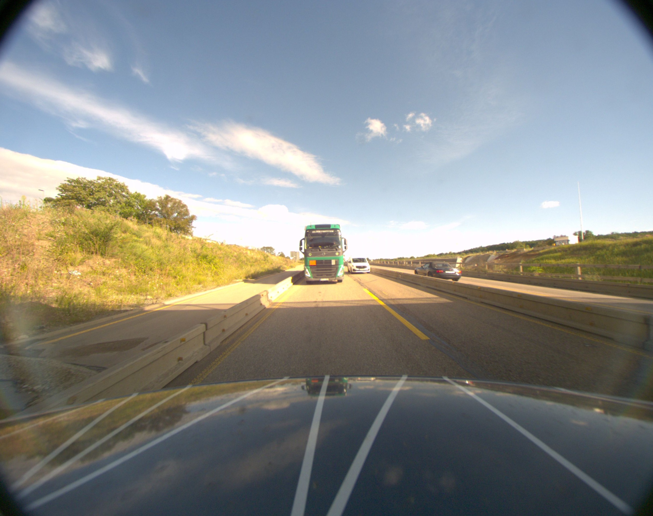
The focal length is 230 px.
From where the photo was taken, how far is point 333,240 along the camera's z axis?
15.8 metres

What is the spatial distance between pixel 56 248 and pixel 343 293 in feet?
45.7

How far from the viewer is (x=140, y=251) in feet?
47.3

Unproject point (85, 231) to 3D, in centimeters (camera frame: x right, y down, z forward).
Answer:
(-1259, -152, 1189)

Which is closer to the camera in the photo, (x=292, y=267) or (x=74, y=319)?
(x=74, y=319)

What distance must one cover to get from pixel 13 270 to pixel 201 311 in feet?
28.2

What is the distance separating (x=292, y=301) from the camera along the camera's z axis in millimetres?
9262

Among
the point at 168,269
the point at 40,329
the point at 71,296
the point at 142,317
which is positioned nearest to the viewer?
the point at 40,329

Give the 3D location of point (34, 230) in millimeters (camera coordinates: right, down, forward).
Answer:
(-14836, -1539, 11582)

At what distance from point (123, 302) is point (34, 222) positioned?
30.3ft

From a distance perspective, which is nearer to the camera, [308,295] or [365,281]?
[308,295]

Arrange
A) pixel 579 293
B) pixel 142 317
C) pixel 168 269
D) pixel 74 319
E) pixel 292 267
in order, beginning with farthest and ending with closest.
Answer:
1. pixel 292 267
2. pixel 168 269
3. pixel 579 293
4. pixel 142 317
5. pixel 74 319

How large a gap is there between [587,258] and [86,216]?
67.3 meters

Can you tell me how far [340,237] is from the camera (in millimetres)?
14635

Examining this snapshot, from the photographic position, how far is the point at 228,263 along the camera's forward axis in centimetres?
2386

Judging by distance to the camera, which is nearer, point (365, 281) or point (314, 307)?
point (314, 307)

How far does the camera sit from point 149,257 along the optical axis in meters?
14.5

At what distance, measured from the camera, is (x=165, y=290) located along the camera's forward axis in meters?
10.9

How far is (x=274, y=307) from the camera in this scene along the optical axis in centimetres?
823

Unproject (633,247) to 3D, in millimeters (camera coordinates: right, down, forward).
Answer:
(49063, -2079, 36748)

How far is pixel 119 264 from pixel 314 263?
10705 mm

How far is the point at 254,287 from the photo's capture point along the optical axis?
14.3 metres

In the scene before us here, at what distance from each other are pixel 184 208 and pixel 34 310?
59.4 m
